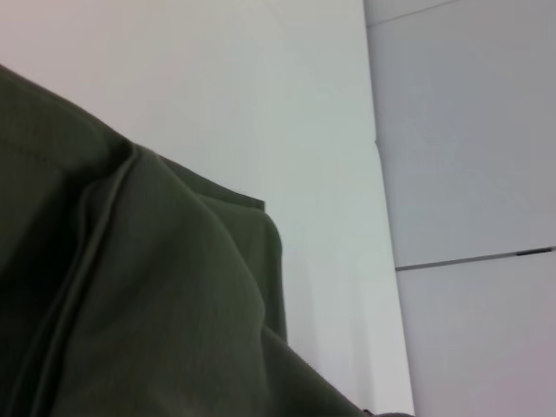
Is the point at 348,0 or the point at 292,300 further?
the point at 348,0

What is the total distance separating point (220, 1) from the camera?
398 mm

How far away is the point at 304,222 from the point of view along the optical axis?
1.580ft

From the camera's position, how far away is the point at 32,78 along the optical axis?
0.729ft

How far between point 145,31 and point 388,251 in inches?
21.01

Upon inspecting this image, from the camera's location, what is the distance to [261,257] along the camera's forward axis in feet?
1.263

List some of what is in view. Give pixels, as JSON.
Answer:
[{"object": "shirt", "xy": [128, 310]}]

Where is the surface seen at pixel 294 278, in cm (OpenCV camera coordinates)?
(1.3, 5.4, 43.9)

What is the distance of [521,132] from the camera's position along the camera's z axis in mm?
761

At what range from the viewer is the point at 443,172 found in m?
0.793

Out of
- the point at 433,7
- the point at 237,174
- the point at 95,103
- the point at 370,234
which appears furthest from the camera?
the point at 433,7

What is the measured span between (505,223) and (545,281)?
0.280 ft

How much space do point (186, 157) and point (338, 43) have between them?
441 mm

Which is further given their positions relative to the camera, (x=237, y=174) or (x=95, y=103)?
(x=237, y=174)

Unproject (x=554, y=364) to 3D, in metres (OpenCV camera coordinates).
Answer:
(0.335, 0.189, 0.702)

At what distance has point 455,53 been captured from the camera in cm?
81.6

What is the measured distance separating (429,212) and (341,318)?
0.314 m

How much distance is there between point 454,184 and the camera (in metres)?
0.784
